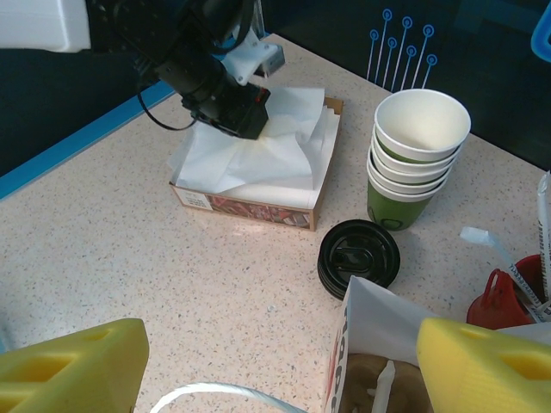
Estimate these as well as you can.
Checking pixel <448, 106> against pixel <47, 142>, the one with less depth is pixel <448, 106>.
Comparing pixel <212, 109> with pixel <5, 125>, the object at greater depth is pixel <5, 125>.
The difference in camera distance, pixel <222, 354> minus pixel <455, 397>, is 32 cm.
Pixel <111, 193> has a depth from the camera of 55 cm.
